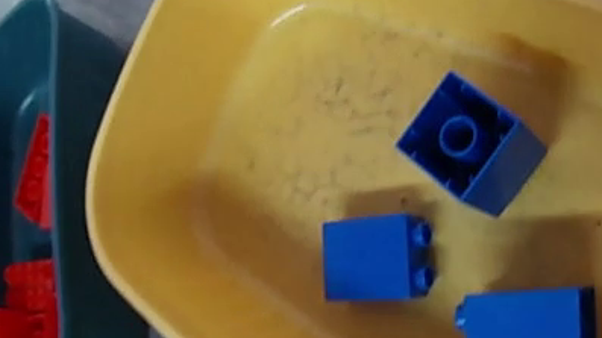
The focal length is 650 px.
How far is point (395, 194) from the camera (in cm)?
25.8
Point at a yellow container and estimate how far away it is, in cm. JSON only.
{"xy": [293, 43], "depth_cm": 30.2}
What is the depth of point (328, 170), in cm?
27.6
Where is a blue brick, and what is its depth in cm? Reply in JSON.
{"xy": [470, 143], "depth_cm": 21.5}
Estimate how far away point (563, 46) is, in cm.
21.0
